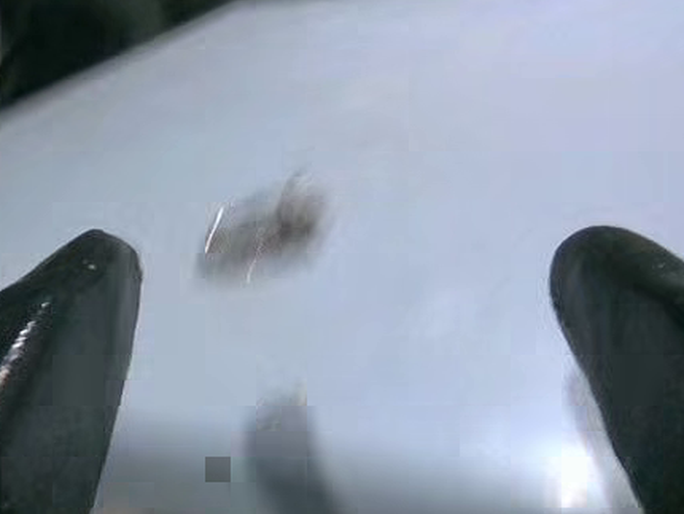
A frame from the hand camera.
[request] depth from camera for the keys at pixel (261, 229)
[reply] 0.243 m.
[request] What depth would a depth sensor at the camera report for pixel (309, 290)?
[reply] 0.207 m.
[request] Pixel (291, 206) — depth?
[reply] 0.255 m.
